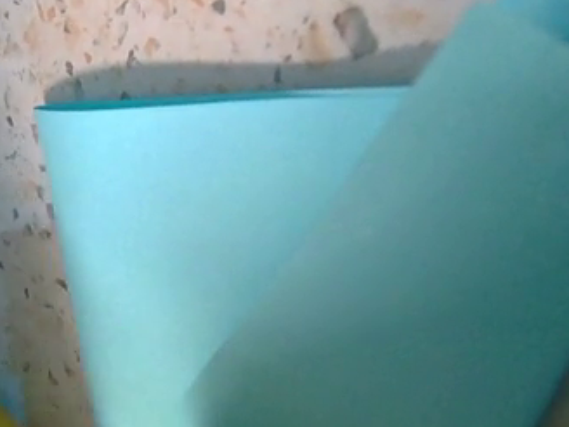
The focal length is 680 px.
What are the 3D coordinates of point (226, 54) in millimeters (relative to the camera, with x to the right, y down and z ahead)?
(-6, -16, 71)

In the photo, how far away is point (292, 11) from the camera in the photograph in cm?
6.5

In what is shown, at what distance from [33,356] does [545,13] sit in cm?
10.0

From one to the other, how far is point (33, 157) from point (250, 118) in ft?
0.15

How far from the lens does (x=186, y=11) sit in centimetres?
7.3

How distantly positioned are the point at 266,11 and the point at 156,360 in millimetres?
47

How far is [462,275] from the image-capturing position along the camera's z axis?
0.06 m

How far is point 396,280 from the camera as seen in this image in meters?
0.06

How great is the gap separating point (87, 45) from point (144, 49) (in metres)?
0.01

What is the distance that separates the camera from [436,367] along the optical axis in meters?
0.06

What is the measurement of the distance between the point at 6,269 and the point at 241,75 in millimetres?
68

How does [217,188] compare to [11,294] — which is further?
[11,294]

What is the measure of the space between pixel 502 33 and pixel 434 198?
0.01m

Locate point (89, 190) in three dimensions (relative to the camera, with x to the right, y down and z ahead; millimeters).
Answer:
(-26, -3, 88)

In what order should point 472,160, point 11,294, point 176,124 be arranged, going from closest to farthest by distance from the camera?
1. point 472,160
2. point 176,124
3. point 11,294

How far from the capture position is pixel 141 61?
7.9cm

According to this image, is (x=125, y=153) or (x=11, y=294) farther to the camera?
(x=11, y=294)

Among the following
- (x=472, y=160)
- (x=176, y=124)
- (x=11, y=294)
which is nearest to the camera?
(x=472, y=160)

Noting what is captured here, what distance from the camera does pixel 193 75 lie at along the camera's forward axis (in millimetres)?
75

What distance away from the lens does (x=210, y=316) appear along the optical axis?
0.261 feet

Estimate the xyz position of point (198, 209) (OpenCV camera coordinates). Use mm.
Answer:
(-10, 0, 76)

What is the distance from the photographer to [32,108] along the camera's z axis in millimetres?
97

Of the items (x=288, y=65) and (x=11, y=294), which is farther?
(x=11, y=294)
